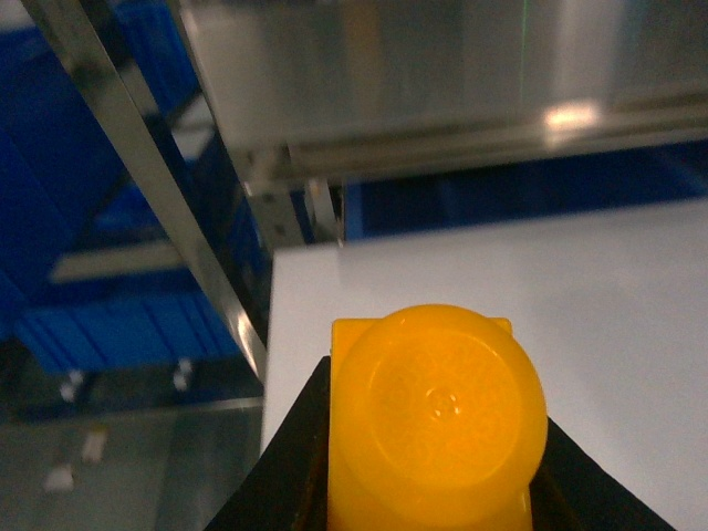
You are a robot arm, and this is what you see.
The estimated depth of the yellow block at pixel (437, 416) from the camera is 6 cm.
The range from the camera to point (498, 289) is 31 cm.
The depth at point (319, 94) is 23 cm.
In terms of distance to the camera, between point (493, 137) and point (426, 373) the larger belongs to point (493, 137).
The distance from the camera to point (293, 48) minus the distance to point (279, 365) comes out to -7 cm.
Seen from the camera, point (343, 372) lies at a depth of 7 cm.
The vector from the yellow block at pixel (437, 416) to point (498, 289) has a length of 26 cm.
